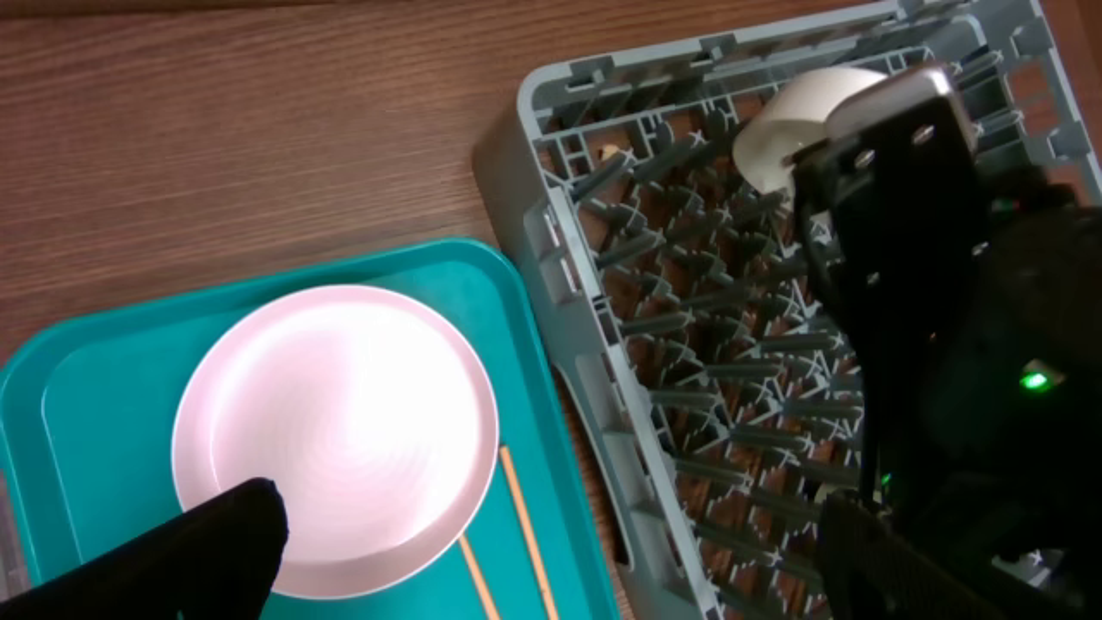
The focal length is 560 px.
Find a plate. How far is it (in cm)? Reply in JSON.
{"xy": [338, 405], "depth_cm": 35.3}
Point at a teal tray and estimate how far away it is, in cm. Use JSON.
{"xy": [93, 379], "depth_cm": 31.6}
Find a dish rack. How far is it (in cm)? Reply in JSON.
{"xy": [701, 359], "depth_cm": 43.4}
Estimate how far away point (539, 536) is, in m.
0.386
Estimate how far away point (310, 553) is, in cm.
33.5
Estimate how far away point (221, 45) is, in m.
0.360
